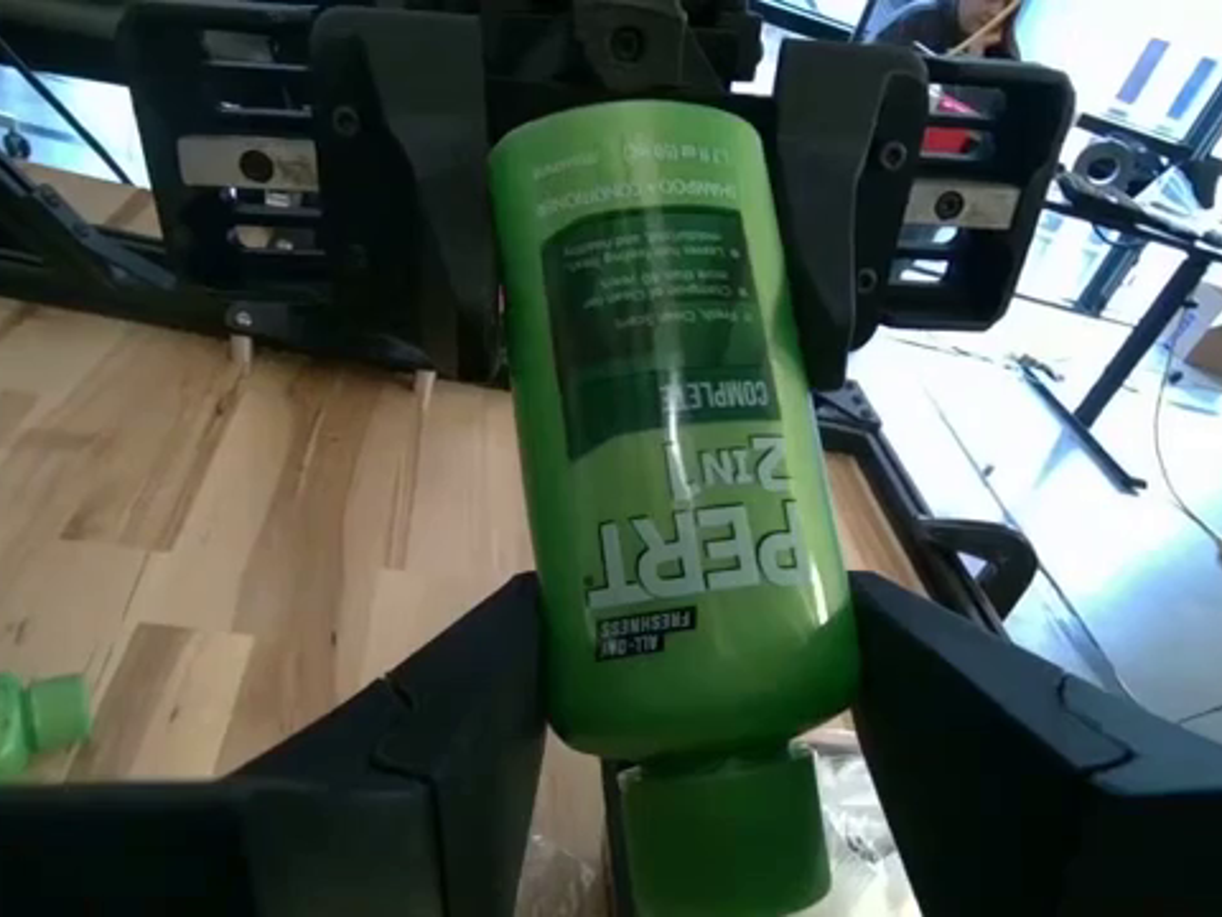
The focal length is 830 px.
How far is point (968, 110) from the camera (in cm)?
17.4
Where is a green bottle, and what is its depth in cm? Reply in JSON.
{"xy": [701, 638], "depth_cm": 8.8}
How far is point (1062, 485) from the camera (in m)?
2.62
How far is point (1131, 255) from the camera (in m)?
3.66
